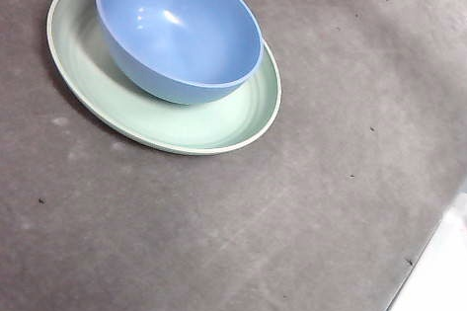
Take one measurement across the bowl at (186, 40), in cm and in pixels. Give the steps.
Real size ≈ 13.0 cm
Edges: (107, 44), (262, 44)
Size in the image = 262 - 107 = 155 px
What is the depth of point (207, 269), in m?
0.347
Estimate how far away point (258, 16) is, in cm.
50.4
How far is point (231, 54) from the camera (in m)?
0.412
